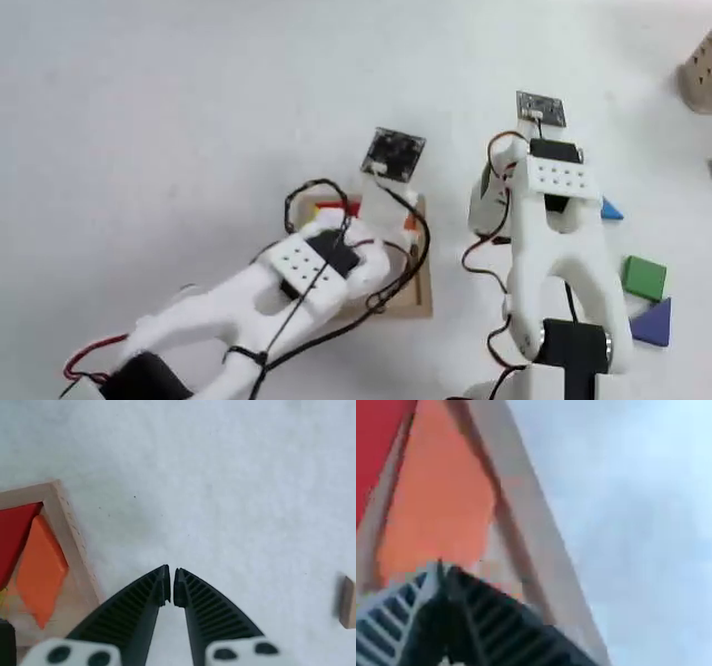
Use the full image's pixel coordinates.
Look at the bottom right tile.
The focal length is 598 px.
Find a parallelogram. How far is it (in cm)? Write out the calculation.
Location: (441, 498)
Endpoints: (398, 474), (497, 499)
Size in the image = sqrt((497 - 398)^2 + (499 - 474)^2) = 102 px
Physical size: about 2.5 cm
Depth = focal length * physical size / size in the image = 598 * 2.5 / 102 = 14.7 cm
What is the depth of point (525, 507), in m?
0.149
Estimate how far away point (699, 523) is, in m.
0.166
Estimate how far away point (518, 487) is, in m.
0.148
